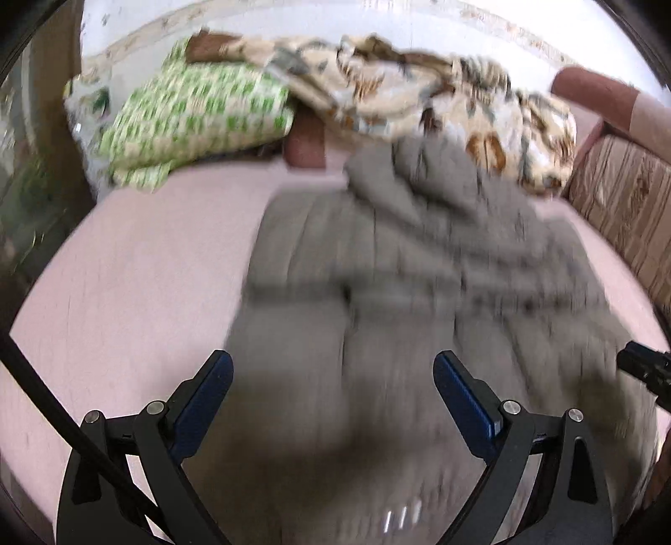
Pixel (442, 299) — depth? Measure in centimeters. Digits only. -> 21.2
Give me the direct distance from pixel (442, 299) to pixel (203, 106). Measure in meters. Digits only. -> 0.528
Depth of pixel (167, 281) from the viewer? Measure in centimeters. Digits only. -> 27.7
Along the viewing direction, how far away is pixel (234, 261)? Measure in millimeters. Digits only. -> 307
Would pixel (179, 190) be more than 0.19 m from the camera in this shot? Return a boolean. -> True
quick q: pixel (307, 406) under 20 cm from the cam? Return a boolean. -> True
